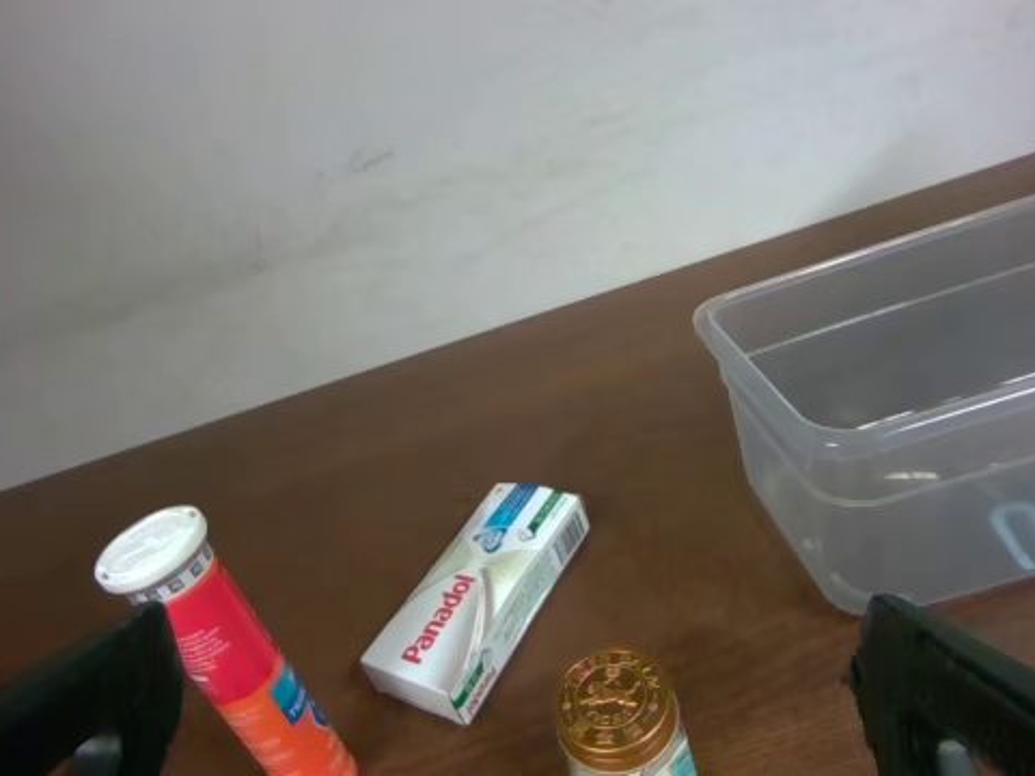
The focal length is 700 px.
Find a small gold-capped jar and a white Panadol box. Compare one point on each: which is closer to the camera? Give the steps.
Small gold-capped jar: pixel (619, 729), depth ≈ 20.6 cm
White Panadol box: pixel (438, 656), depth ≈ 28.7 cm
Depths: 20.6 < 28.7
Answer: small gold-capped jar
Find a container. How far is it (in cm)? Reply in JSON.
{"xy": [969, 367], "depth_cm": 35.6}
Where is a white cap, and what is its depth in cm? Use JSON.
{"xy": [145, 557], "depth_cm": 20.0}
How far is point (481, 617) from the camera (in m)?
0.298
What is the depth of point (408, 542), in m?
0.401
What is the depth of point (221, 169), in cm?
53.6
